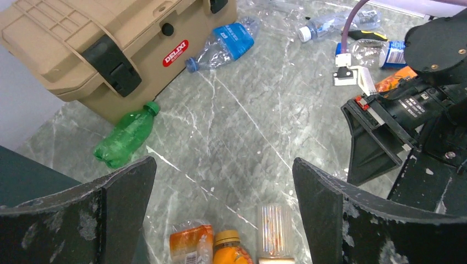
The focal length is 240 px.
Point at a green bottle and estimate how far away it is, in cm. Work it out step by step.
Position in the image: (114, 150)
Edge pixels: (104, 162), (157, 104)
Span in pixels = sqrt((157 - 104)^2 + (162 - 104)^2) = 79 px
Actual span ≈ 15.7 cm
Depth = focal length * actual span / span in pixels = 240 * 15.7 / 79 = 47.7 cm
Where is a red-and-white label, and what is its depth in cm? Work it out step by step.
Position in the image: (177, 51)
Edge pixels: (163, 64), (188, 41)
Span in pixels = sqrt((188 - 163)^2 + (64 - 41)^2) = 34 px
Actual span ≈ 7.7 cm
Depth = focal length * actual span / span in pixels = 240 * 7.7 / 34 = 54.4 cm
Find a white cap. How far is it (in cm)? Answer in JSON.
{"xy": [304, 31], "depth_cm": 53.3}
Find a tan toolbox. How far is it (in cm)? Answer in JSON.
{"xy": [104, 49], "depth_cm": 36.2}
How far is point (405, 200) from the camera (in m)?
0.384
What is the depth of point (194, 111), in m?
0.524
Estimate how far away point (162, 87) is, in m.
0.546
